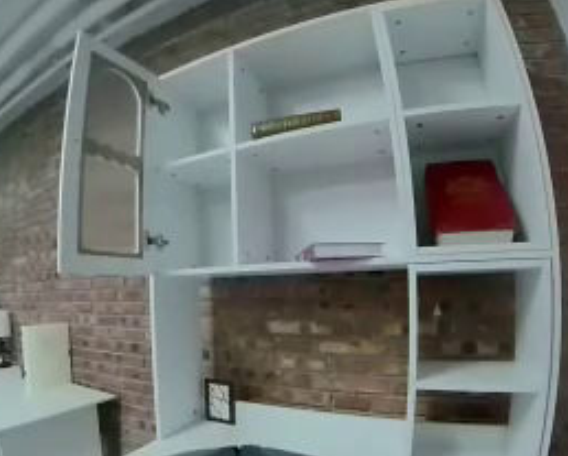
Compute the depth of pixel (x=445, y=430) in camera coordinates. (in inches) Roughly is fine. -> Roughly 30 inches.
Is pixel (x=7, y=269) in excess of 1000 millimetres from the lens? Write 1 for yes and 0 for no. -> 1
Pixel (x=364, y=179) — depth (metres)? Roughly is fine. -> It's roughly 0.99 metres from the lens.
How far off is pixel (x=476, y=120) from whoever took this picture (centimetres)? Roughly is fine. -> 72 centimetres.
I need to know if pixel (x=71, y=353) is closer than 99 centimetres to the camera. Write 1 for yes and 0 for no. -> 0
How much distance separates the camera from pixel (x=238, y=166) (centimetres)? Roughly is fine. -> About 88 centimetres from the camera.
